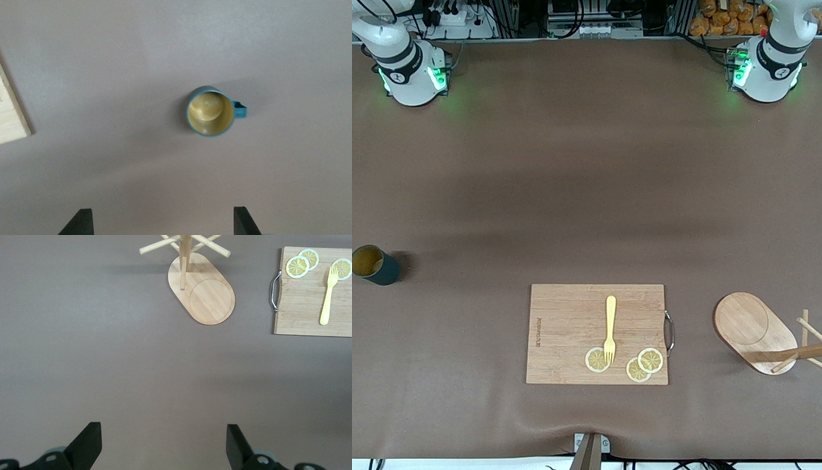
In the gripper's frame of reference, is the cup at pixel [211, 111] up or down from the jaws' axis, and how much, in inches? Use signs: + is down.
-1.8

How much lateral travel brings the tool tip in line with the cup at pixel [211, 111], in inches? Positive means right.
+3.1

Give the along-axis distance from the fingertip plane to the cup at pixel [211, 111]. (in inches)
13.2

